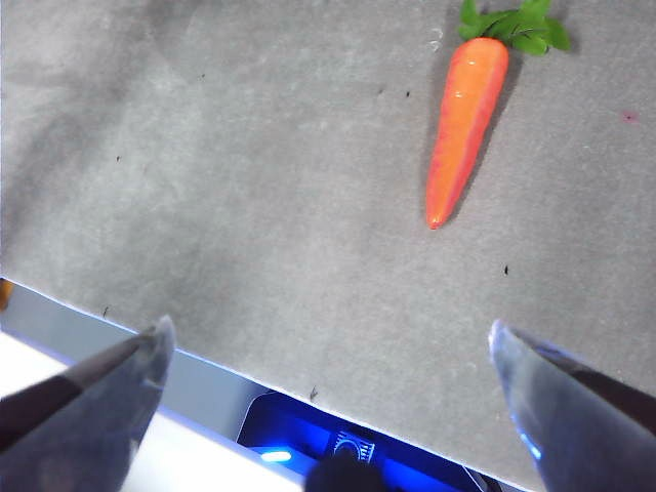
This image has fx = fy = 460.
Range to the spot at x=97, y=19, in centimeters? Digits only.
55.2
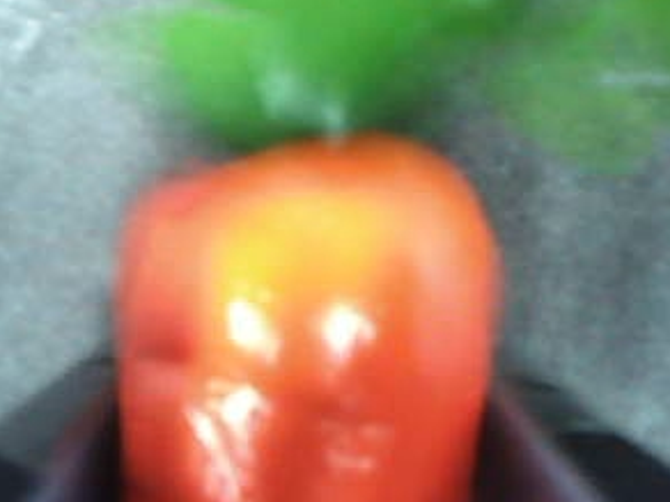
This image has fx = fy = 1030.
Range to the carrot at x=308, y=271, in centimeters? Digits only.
9.8
